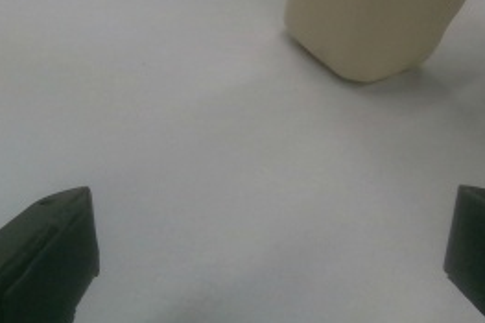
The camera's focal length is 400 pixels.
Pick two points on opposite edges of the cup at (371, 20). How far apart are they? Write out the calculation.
Real span ≈ 9.6 cm
Endpoints: (284, 20), (450, 20)
Apparent span = 450 − 284 = 166 px
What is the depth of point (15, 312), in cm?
6.2
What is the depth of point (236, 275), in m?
0.148
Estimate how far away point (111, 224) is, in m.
0.155
